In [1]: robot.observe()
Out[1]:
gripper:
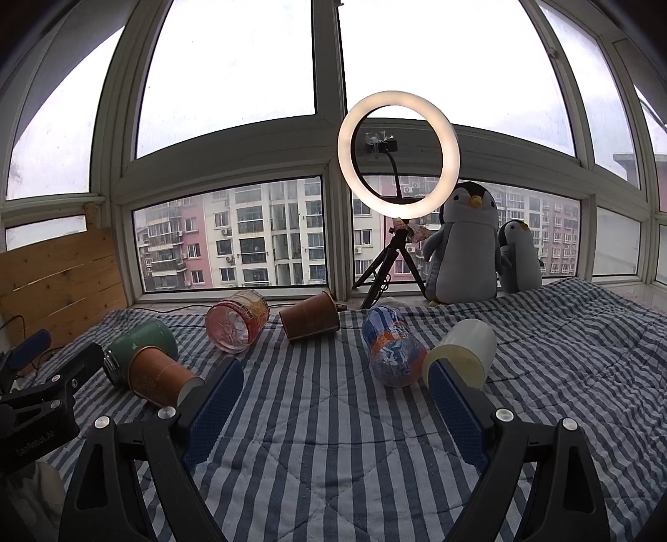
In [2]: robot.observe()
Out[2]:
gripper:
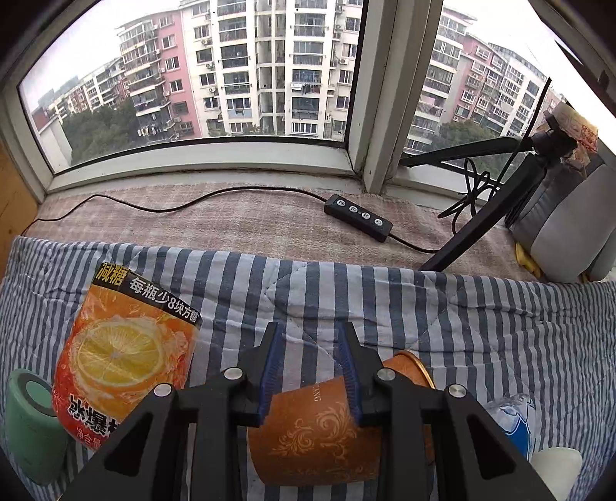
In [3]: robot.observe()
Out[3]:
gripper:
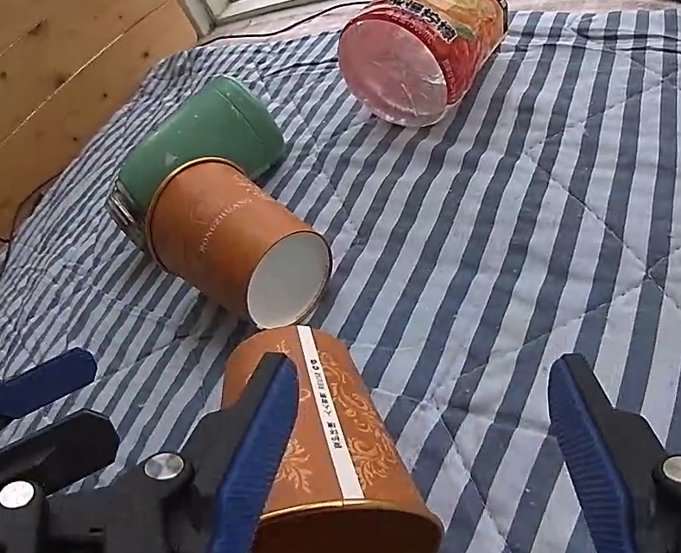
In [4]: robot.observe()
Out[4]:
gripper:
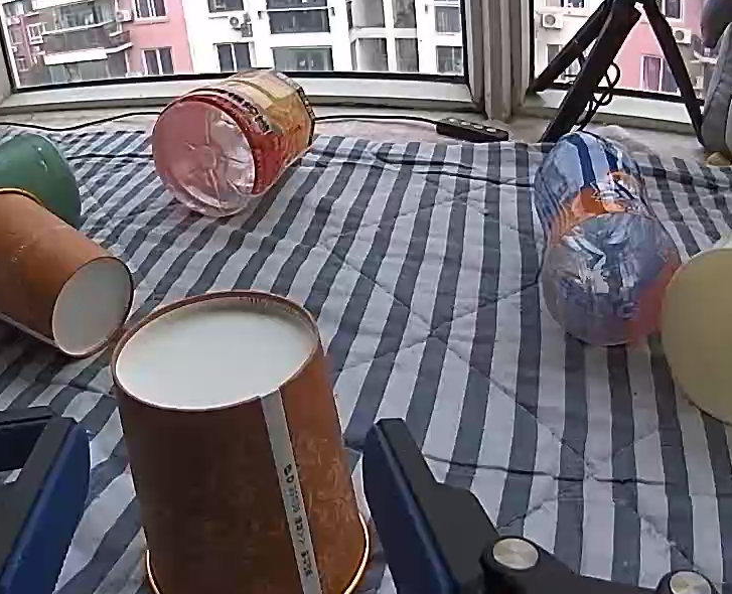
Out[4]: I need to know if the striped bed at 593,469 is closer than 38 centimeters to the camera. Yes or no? Yes.
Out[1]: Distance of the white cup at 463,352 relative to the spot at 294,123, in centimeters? 57.5 centimeters.
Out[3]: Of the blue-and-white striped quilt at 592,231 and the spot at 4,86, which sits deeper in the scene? The spot at 4,86.
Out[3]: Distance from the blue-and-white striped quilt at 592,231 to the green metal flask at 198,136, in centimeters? 24.1 centimeters.
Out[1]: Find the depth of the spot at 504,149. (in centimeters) 49.5 centimeters.
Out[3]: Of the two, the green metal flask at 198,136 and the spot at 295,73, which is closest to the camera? The green metal flask at 198,136.
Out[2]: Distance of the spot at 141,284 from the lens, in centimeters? 9.6 centimeters.
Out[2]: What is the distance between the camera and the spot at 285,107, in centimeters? 23.4 centimeters.
